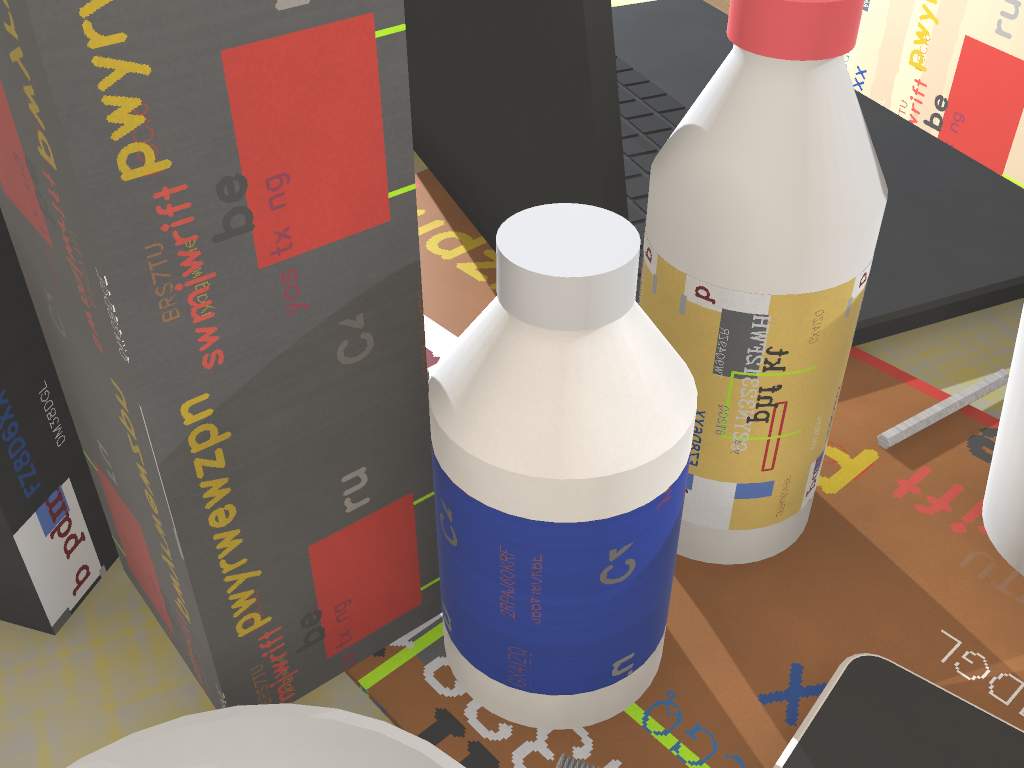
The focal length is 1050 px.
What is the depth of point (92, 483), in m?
0.301
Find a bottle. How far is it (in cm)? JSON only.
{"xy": [559, 475], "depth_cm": 21.9}
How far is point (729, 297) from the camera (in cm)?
26.2
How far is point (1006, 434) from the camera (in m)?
0.307
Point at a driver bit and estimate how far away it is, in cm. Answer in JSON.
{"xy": [942, 409], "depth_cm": 36.9}
